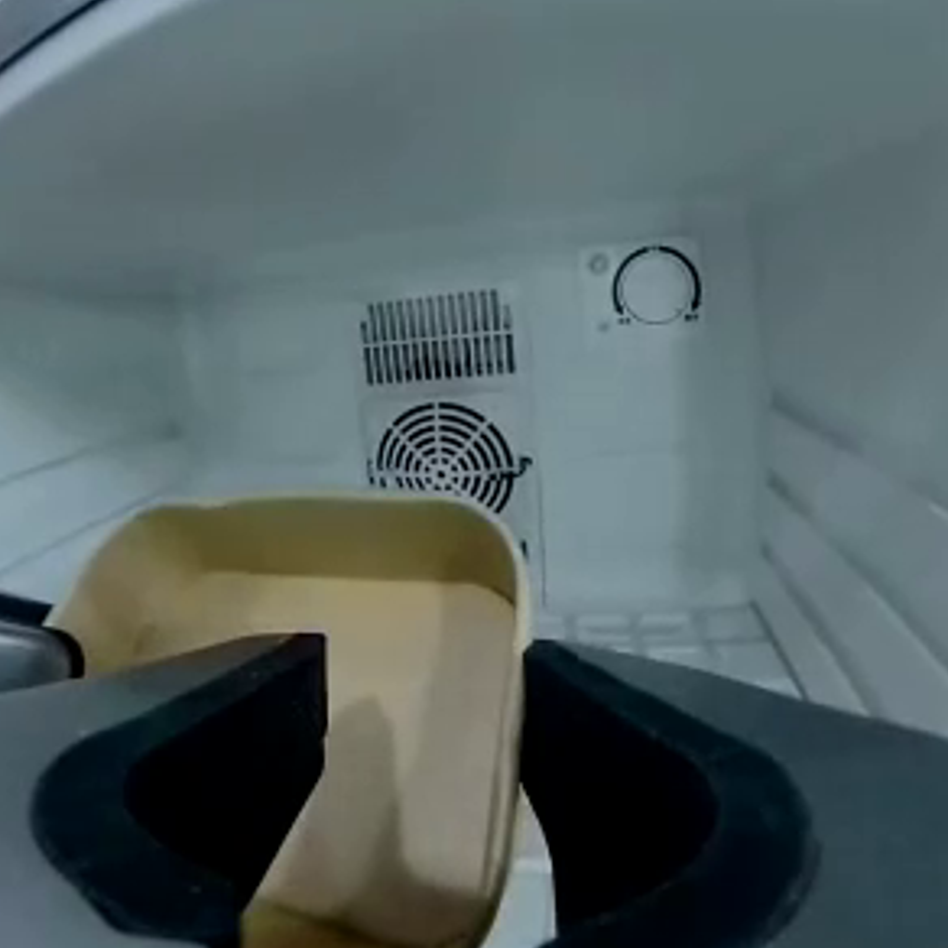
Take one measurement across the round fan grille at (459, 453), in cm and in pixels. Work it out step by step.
Actual size ≈ 8.1 cm
Opposite edges: (382, 437), (521, 467)
Size in pixels = √((521 - 382)² + (467 - 437)²) = 142 px
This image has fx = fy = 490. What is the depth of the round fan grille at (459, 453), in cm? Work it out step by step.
Distance = focal length × actual size / size in pixels = 490 × 8.1 / 142 = 28.0 cm
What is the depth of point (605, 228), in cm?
23.3
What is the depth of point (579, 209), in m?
0.229
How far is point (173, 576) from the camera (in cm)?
15.8
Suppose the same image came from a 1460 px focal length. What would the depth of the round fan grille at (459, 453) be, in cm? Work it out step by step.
Distance = focal length × actual size / size in pixels = 1460 × 8.1 / 142 = 83.3 cm
